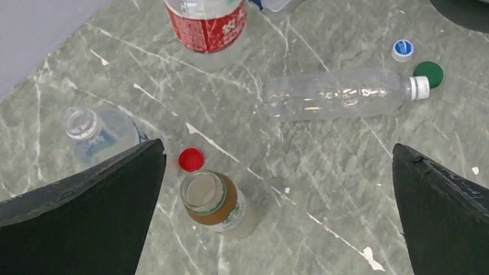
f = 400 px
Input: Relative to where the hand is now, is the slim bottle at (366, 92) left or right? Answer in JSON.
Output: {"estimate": "right"}
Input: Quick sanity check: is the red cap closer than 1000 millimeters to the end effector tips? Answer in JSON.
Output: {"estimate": true}
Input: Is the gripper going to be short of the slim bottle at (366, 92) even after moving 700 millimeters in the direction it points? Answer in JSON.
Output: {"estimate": false}
